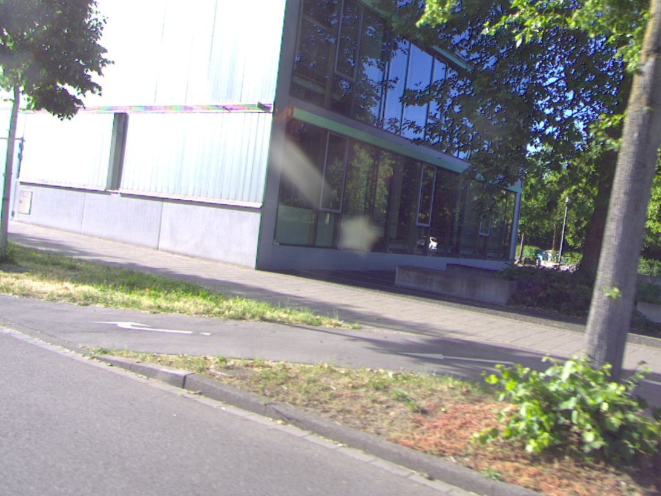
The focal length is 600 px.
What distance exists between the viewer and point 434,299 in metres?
12.7

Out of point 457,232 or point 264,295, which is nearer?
point 264,295

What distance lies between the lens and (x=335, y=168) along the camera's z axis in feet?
62.2

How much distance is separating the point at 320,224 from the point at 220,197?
272cm

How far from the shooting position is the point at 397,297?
39.9ft

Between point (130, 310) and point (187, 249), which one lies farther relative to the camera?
point (187, 249)

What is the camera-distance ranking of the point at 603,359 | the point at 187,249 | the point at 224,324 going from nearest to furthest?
the point at 603,359
the point at 224,324
the point at 187,249

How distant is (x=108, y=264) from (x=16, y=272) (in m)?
1.88

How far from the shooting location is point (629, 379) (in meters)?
6.81

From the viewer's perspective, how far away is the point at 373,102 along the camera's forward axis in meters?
18.1

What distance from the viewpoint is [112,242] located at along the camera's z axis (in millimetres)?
18214

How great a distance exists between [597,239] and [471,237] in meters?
9.99

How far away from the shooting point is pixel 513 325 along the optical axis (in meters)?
9.96

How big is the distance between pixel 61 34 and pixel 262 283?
5414mm

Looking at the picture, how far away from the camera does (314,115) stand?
15.5 meters

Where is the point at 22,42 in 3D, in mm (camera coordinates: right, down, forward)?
(-4992, -3270, 10773)

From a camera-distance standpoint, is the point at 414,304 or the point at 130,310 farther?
the point at 414,304

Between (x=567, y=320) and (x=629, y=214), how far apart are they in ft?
26.2

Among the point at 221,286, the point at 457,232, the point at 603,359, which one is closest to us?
the point at 603,359

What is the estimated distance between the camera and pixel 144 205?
58.1ft

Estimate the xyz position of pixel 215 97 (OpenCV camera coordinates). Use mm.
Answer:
(-2906, -3749, 16133)

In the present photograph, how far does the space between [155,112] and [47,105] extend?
686cm

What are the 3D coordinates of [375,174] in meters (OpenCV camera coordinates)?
(1.40, -2.15, 18.16)
